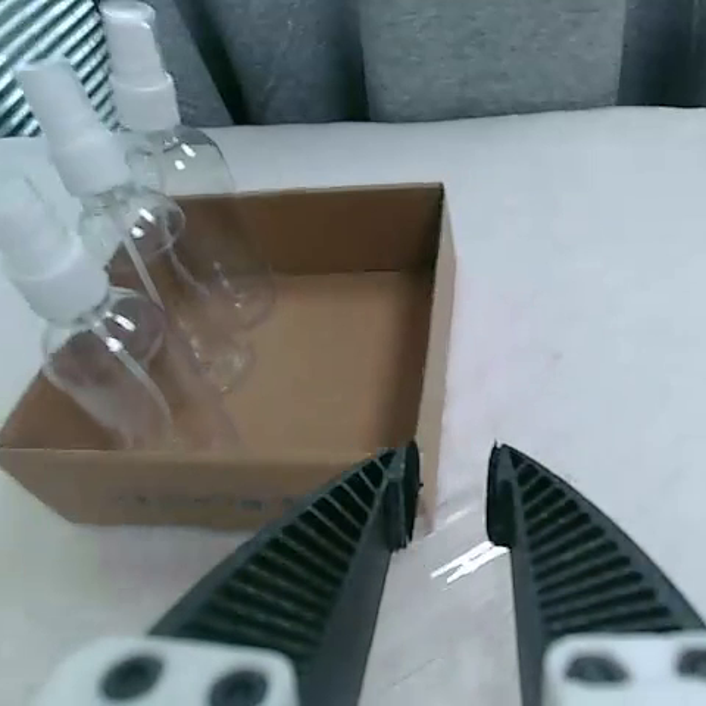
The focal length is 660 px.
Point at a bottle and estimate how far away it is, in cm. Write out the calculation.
Location: (112, 352)
Edge pixels: (48, 377), (131, 292)
Span in the image = sqrt((131 - 48)^2 + (377 - 292)^2) = 119 px
Physical span: about 3.7 cm
Distance = focal length * physical span / span in the image = 660 * 3.7 / 119 = 20.5 cm
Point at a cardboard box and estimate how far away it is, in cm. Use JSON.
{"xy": [344, 386], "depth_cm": 31.2}
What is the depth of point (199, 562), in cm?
26.7
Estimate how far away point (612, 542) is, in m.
0.10
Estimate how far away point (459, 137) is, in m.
0.44
